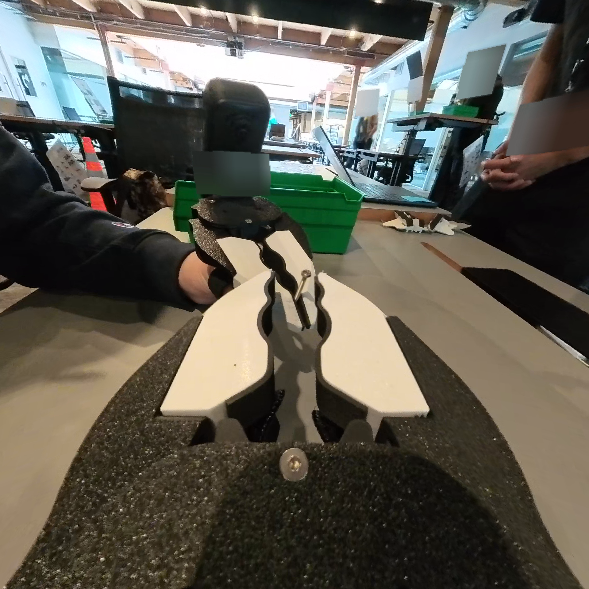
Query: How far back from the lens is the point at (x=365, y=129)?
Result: 4910 mm
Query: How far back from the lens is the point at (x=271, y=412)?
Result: 179 mm
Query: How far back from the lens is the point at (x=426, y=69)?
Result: 4063 mm
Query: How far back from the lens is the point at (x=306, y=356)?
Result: 228 mm
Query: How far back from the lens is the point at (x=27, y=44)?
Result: 4638 mm
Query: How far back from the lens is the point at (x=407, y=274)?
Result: 398 mm
